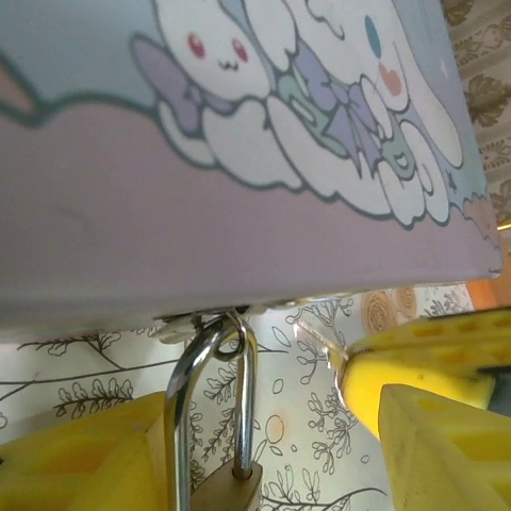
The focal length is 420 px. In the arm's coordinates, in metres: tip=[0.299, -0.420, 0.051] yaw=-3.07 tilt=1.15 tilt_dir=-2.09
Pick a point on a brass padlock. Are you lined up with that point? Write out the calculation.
Brass padlock: at (230, 489)
Where the gripper would land if lowered straight down: (188, 413)
Offset right in the picture: about 0.006 m
Offset up in the picture: about -0.018 m
Picture right, in the arm's axes = (cos(yaw), sin(yaw)) = (cos(-3.07), sin(-3.07)) = (-0.997, -0.072)
Picture up, in the arm's axes = (-sin(yaw), cos(yaw)) = (0.072, -0.997)
Move = offset right * picture right + offset up * picture up = 0.006 * (-0.997, -0.072) + (-0.018) * (0.072, -0.997) = (-0.007, 0.018) m
New position = tip + move = (0.299, -0.420) + (-0.007, 0.018) = (0.292, -0.402) m
Length of the move = sqrt((-0.007)^2 + 0.018^2) = 0.019 m
Lined up (within 0.02 m)? 0.019 < 0.02, so yes
